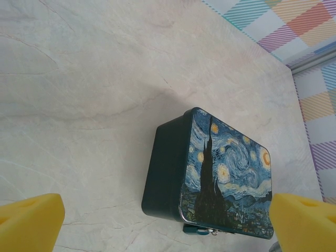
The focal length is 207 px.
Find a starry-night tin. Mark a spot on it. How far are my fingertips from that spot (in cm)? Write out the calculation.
Where the fingertips would meet: pixel (166, 204), depth ≈ 9.3 cm
Starry-night tin: pixel (225, 168), depth ≈ 25.0 cm
Forward = object depth − fingertip depth = 25.0 − 9.3 = 15.7 cm
Right of the fingertips ≈ 7.3 cm
Down from the fingertips ≈ 1.5 cm
Distance = √(forward² + right² + down²) = √(15.7² + 7.3² + 1.5²) = 17.4 cm
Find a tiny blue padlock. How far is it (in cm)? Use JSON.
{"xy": [193, 229], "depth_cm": 26.6}
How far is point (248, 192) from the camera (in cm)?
26.5
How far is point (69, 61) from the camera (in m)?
0.243
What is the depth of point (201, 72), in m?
0.401
